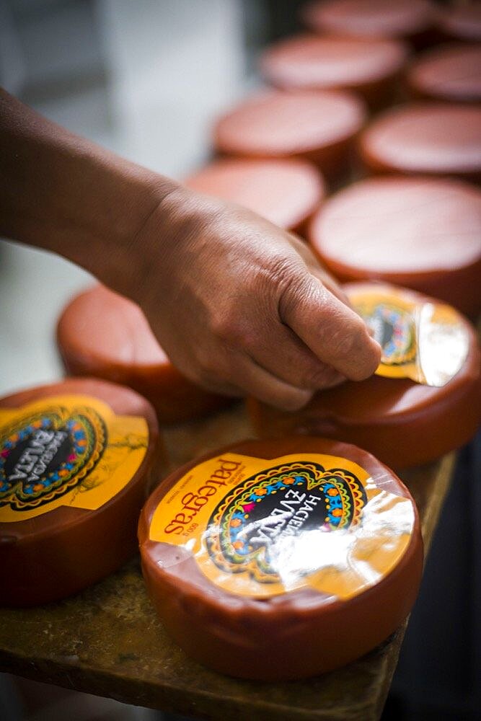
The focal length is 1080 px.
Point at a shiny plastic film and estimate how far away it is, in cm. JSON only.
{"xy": [287, 524], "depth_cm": 48.1}
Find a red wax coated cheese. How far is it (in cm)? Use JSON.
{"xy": [281, 556], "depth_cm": 46.9}
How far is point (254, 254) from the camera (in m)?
0.538
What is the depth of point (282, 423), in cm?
57.8
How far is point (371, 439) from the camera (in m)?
0.551
